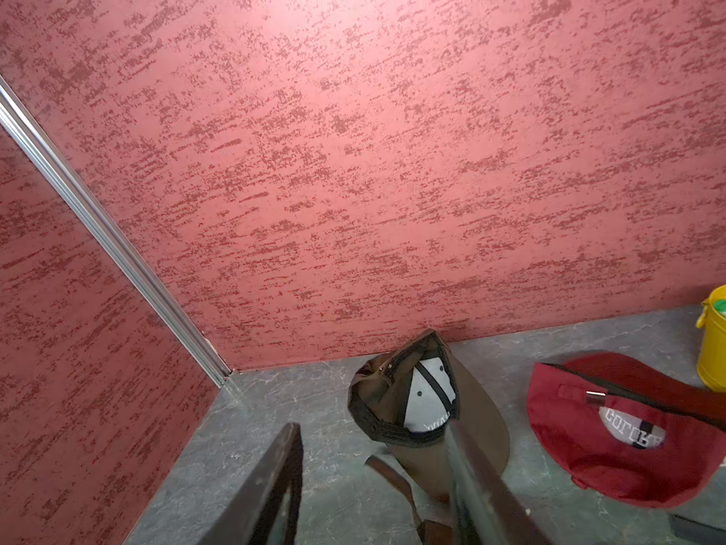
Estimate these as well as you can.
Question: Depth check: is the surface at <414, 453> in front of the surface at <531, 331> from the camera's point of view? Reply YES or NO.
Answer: YES

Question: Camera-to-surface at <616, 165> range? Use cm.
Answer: 40.5 centimetres

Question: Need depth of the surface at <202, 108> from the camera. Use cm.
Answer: 48.1 centimetres

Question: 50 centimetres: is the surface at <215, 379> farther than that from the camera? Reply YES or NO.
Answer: YES

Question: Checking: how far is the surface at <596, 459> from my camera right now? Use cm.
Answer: 36.2 centimetres

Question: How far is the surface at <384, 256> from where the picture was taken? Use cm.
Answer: 55.8 centimetres

